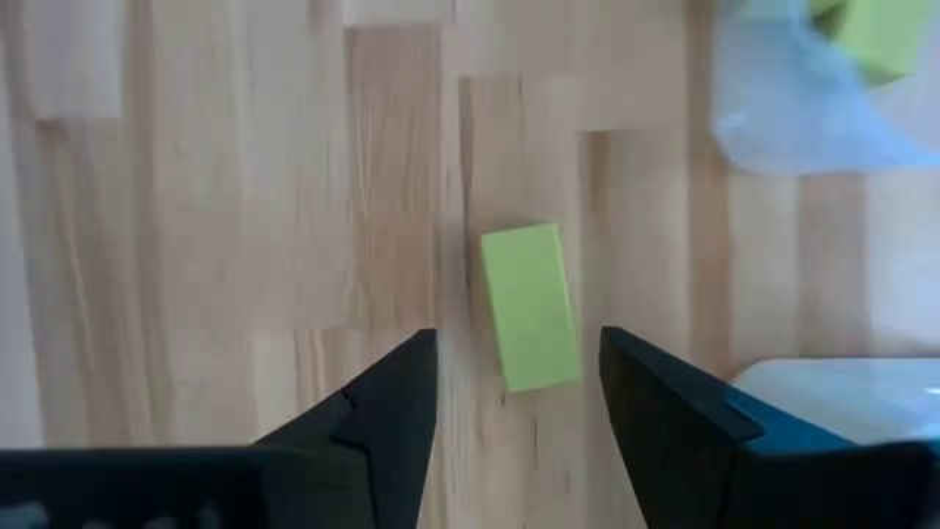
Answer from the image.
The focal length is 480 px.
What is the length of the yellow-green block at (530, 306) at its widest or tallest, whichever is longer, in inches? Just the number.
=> 2.4
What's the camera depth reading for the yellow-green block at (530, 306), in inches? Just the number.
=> 7.1
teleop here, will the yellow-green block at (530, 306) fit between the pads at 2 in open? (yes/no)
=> yes
